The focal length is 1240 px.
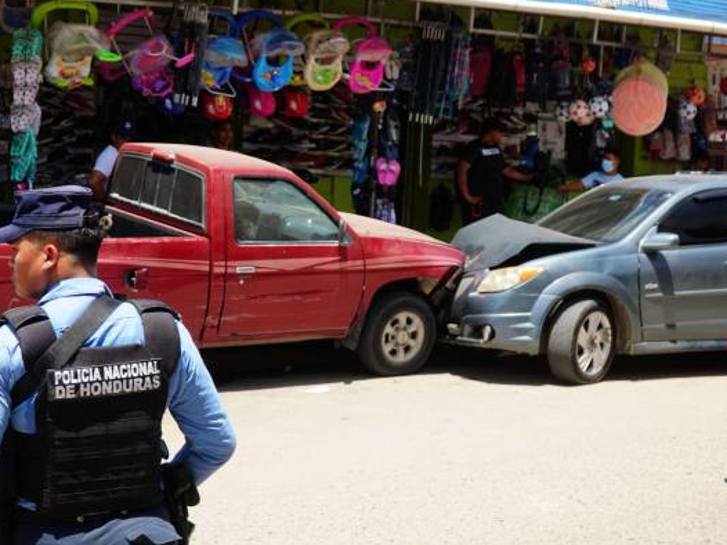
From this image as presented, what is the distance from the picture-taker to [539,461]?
7378 millimetres

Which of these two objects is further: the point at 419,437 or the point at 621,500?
the point at 419,437

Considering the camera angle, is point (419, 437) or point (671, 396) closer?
point (419, 437)

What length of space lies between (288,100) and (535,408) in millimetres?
5392

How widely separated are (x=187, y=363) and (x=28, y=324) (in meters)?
0.44

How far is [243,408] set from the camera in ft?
28.6

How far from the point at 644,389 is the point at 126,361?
7169 mm

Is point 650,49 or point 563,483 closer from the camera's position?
point 563,483

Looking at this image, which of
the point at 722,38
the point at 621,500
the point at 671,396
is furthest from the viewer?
the point at 722,38

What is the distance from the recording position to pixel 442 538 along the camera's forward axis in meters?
5.96

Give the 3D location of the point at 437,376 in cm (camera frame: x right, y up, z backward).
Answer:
(60, -84, -1000)

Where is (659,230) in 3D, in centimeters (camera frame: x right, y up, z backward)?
(238, 34, -995)

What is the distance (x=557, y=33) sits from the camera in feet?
46.8

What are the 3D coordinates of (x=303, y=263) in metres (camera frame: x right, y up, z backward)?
(-0.45, 0.07, -9.19)

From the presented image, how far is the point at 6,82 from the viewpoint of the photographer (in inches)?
468

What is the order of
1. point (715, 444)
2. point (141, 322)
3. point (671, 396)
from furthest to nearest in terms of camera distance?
point (671, 396) → point (715, 444) → point (141, 322)

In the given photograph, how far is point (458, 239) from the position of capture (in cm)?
1072

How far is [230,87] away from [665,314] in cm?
482

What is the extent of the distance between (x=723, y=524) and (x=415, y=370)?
4.00 metres

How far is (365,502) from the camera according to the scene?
650 cm

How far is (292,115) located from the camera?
13.3m

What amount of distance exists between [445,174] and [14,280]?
40.9 ft

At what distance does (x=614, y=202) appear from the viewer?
34.5 feet
